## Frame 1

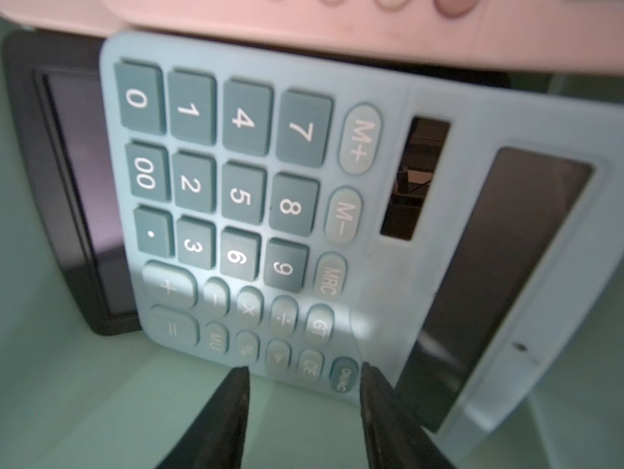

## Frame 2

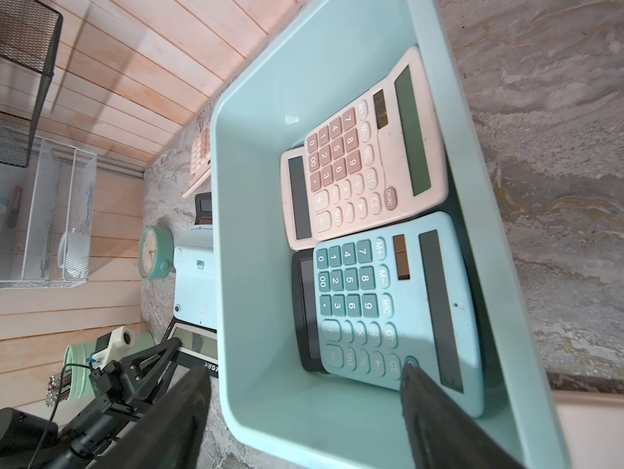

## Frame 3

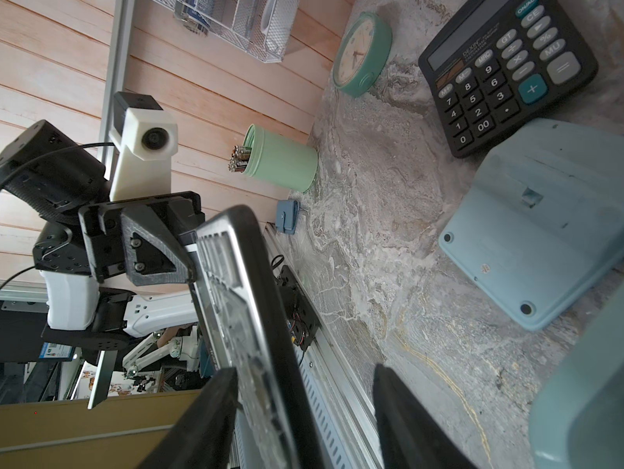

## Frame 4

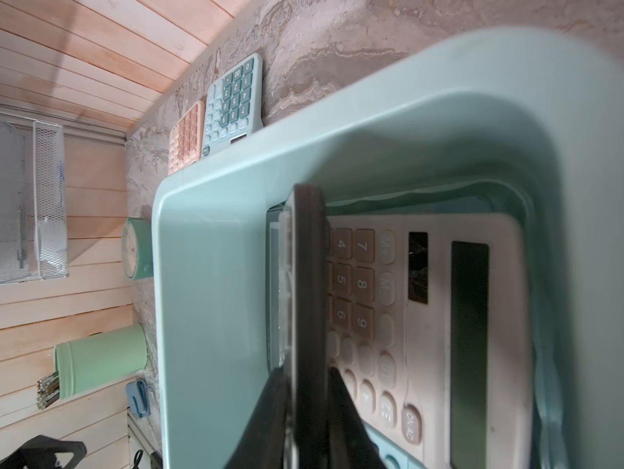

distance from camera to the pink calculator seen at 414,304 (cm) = 13.8
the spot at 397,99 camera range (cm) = 6.7
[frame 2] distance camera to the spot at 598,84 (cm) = 20.0
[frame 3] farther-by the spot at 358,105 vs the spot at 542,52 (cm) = 27.2
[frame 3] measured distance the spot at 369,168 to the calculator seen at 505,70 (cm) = 21.7
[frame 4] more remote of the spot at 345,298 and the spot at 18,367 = spot at 18,367
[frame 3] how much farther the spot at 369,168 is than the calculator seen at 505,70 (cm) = 19.1
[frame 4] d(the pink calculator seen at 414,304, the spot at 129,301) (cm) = 86.1
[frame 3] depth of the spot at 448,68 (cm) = 31.6
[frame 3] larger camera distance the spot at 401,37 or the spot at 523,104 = spot at 401,37
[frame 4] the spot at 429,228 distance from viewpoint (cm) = 13.1
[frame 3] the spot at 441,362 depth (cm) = 29.3
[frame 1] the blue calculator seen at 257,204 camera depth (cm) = 8.3
